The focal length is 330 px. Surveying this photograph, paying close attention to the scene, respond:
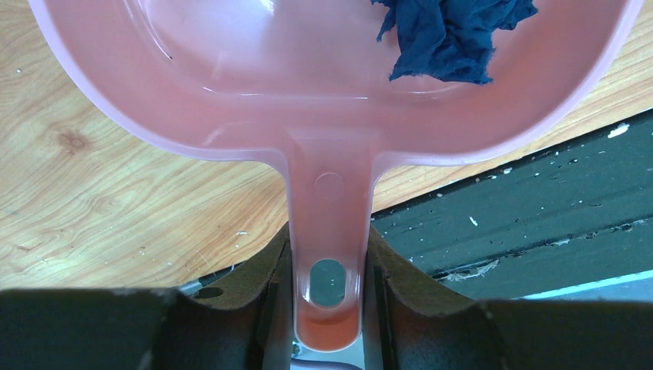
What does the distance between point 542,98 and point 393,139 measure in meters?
0.042

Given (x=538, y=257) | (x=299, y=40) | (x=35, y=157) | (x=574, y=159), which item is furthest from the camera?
(x=538, y=257)

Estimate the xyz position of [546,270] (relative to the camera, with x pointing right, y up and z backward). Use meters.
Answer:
(0.128, -0.049, -0.197)

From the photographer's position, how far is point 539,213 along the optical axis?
168mm

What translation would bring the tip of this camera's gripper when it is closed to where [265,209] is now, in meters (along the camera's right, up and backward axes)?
(-0.035, 0.006, -0.032)

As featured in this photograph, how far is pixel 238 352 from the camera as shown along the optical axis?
0.193 feet

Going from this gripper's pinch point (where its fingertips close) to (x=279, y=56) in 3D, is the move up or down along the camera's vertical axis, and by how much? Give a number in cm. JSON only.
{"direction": "up", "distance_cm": 6.2}

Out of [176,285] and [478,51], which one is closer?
[478,51]

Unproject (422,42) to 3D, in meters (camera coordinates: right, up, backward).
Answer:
(0.023, 0.038, -0.085)

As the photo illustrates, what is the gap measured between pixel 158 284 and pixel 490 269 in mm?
235

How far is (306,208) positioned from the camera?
10.4cm

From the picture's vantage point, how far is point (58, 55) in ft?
0.265

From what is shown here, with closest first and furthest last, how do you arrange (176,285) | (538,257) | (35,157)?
(35,157) → (538,257) → (176,285)

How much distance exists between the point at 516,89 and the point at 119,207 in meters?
0.201

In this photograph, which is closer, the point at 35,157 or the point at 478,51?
the point at 478,51

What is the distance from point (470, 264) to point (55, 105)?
0.734ft

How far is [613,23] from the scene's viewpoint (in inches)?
3.04

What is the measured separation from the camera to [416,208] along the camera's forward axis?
172 millimetres

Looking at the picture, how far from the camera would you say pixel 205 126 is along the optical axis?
10.3 centimetres

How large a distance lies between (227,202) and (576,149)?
0.166 meters

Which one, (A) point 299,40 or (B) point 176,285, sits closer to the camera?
(A) point 299,40

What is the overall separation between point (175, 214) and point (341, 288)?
0.394 feet

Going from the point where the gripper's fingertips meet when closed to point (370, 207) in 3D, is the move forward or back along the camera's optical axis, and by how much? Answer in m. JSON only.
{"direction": "back", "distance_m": 0.045}

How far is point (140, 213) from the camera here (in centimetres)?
19.1

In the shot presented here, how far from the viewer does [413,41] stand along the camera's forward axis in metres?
0.089

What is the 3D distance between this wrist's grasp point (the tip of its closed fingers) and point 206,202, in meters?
0.074

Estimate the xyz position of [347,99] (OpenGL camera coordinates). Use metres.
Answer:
(0.005, 0.031, -0.115)
